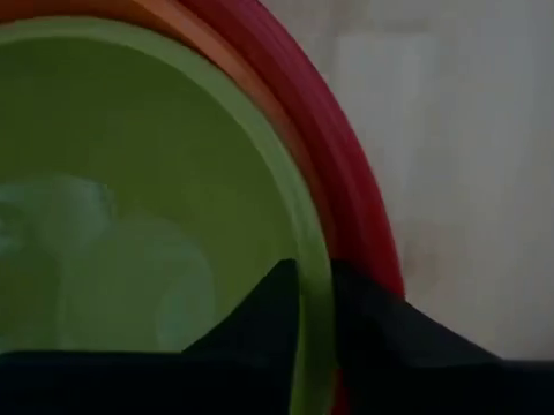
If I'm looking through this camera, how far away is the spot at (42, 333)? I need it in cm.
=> 14.6 cm
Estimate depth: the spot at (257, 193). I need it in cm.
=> 12.8 cm
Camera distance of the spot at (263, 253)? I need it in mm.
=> 130 mm
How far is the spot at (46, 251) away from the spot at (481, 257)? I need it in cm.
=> 19.9 cm
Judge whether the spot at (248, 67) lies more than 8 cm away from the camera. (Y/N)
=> Y
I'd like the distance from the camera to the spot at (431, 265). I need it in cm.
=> 19.3 cm
